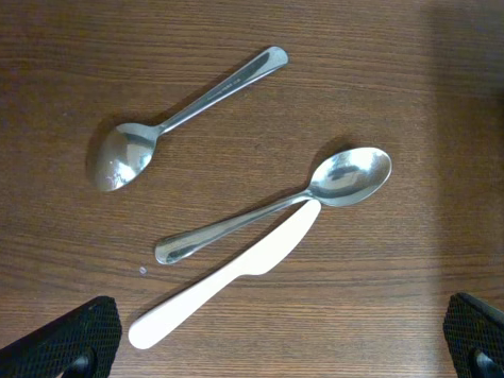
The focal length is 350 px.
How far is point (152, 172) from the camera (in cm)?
27.3
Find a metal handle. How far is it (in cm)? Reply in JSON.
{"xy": [270, 59], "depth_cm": 28.7}
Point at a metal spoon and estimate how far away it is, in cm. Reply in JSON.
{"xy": [353, 173], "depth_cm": 27.6}
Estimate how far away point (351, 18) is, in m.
0.298
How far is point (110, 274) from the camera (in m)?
0.262
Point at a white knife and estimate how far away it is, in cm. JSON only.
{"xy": [157, 323], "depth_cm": 25.9}
